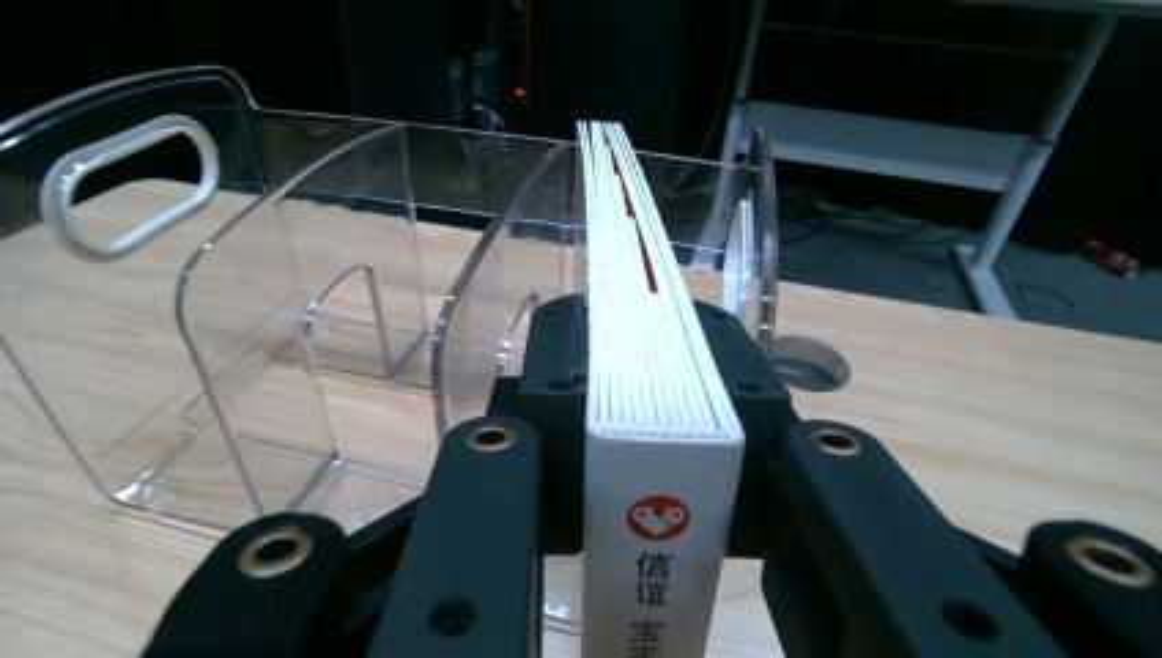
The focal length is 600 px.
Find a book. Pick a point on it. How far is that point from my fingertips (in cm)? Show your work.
Where the fingertips would meet: at (627, 363), depth ≈ 11.2 cm
Book: at (653, 371), depth ≈ 8.0 cm
Ahead = object depth - fingertip depth = 8.0 - 11.2 = -3.2 cm
Right of the fingertips ≈ 0.1 cm
Down from the fingertips ≈ -0.1 cm
Straight-line distance = √(ahead² + right² + down²) = √((-3.2)² + 0.1² + (-0.1)²) = 3.2 cm
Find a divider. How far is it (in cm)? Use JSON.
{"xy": [500, 294], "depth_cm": 19.9}
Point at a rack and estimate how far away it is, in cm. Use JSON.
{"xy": [275, 357], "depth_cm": 21.4}
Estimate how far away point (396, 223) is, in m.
0.280
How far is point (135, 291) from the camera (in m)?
0.241
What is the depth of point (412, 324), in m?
0.313
